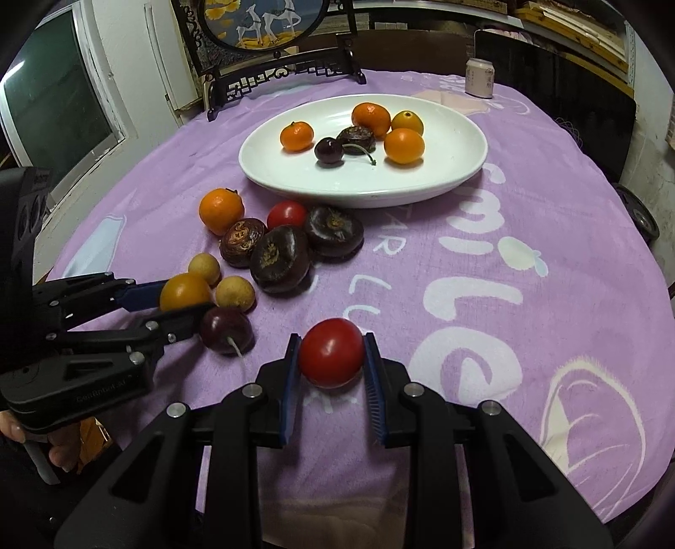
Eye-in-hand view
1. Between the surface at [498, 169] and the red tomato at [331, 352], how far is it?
Roughly 24.9 centimetres
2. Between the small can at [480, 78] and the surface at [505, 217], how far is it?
Roughly 43.3 centimetres
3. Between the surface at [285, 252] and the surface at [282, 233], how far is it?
Roughly 1.4 centimetres
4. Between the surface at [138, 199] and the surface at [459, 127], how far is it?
Roughly 43.8 centimetres
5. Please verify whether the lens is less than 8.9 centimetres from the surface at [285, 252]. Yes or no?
No
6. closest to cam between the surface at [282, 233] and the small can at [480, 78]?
The surface at [282, 233]
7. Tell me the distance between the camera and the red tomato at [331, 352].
Roughly 10.0 centimetres
